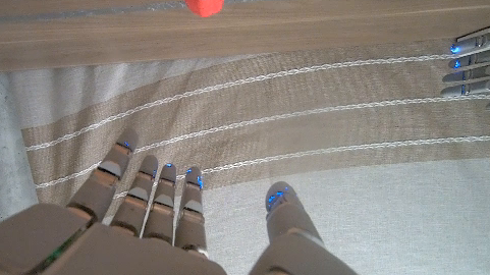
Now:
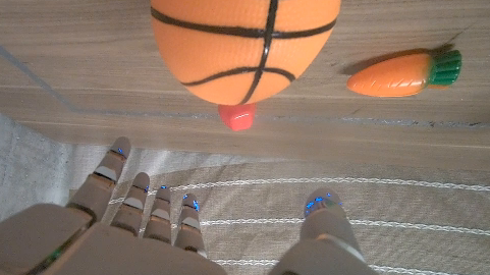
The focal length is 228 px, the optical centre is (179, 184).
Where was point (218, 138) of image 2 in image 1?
[181, 37]
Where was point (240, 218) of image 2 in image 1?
[213, 127]
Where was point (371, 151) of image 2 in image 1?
[337, 31]
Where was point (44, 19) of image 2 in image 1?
out of view
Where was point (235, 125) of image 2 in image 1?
[205, 9]
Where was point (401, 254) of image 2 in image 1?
[355, 133]
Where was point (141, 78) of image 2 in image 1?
out of view
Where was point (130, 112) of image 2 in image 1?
[70, 13]
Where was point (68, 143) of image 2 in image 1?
[0, 71]
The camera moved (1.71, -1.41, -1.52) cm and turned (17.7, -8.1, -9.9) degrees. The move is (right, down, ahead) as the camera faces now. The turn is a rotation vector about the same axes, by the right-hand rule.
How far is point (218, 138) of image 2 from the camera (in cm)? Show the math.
Match in image 1: (181, 37)
Lens distortion: small, but non-square pixels can throw off triangulation
Depth by eye: about 56.1 cm
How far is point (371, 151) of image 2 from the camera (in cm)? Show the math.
Match in image 1: (337, 31)
Lens distortion: small, but non-square pixels can throw off triangulation
Depth by eye: about 53.6 cm
